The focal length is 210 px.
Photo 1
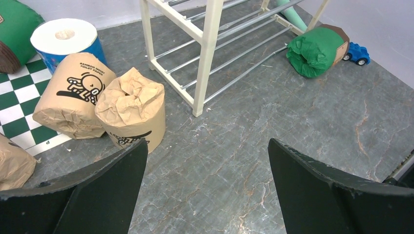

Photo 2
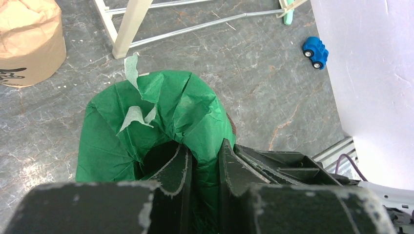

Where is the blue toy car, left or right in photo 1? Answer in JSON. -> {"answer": "right"}
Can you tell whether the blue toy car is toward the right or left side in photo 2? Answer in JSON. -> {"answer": "right"}
